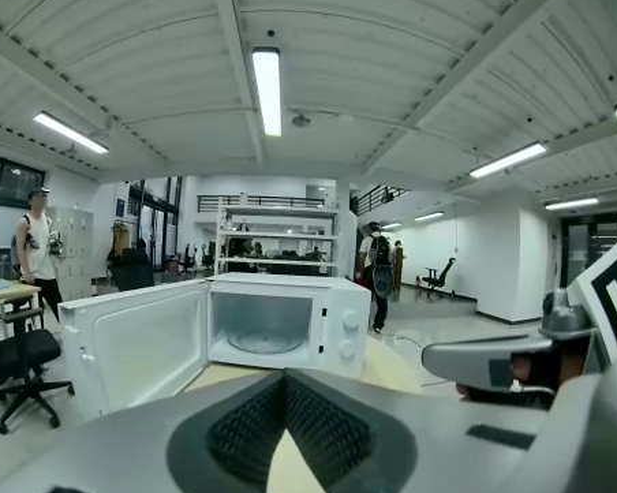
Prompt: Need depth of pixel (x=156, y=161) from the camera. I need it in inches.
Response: Approximately 119.0 in.

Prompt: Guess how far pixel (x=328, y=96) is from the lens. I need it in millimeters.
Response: It's 2133 mm away.

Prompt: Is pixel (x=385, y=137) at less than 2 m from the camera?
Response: No

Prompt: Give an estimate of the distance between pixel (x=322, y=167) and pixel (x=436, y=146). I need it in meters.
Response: Around 1.938 m.

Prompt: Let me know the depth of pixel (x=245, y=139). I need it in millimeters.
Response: It's about 2990 mm away.

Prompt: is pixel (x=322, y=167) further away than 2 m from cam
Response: Yes

